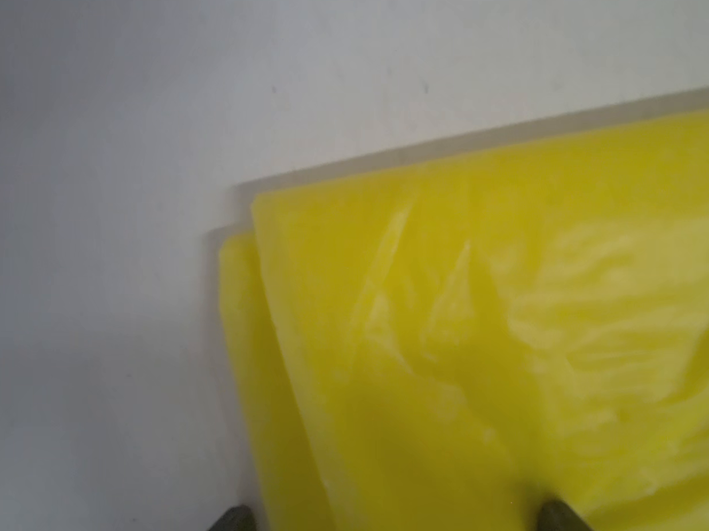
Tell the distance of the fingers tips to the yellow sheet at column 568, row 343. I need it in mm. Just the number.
60

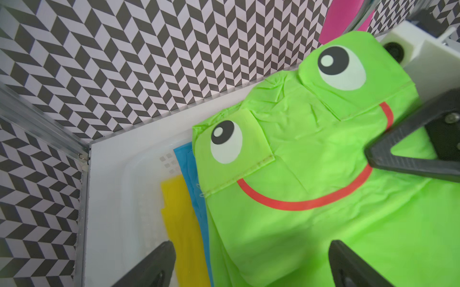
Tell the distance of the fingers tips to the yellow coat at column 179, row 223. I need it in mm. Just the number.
224

